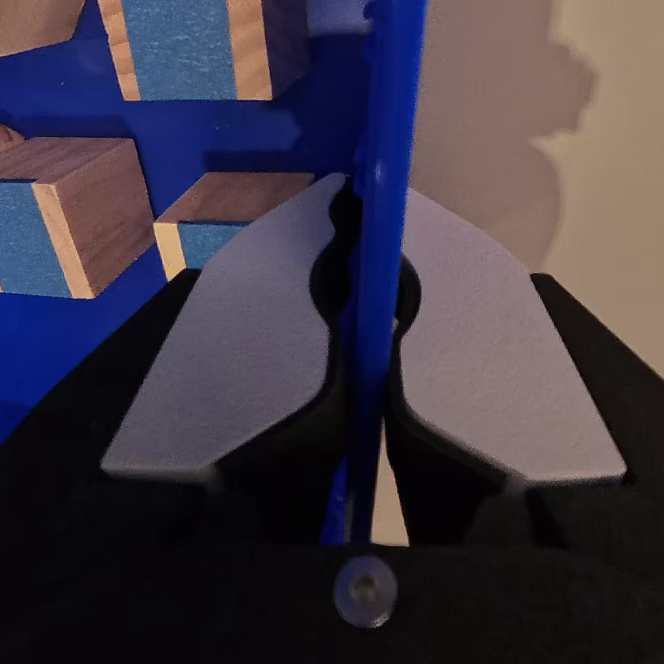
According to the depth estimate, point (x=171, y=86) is 11.9 cm from the camera.
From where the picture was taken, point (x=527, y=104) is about 14.1 cm away.
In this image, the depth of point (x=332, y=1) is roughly 13.0 cm.
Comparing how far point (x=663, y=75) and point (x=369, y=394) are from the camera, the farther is point (x=663, y=75).
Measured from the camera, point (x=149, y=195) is 18.0 cm away.
